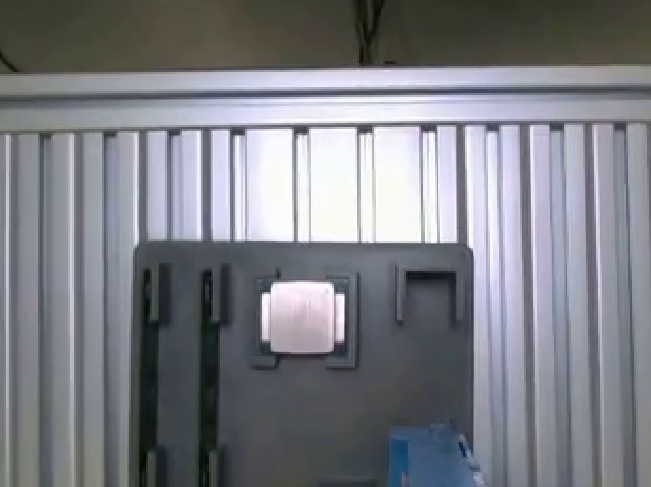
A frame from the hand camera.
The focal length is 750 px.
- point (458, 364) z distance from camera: 441 millimetres
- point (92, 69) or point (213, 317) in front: Point (213, 317)
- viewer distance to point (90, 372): 465 millimetres
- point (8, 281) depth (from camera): 477 millimetres
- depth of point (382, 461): 436 millimetres
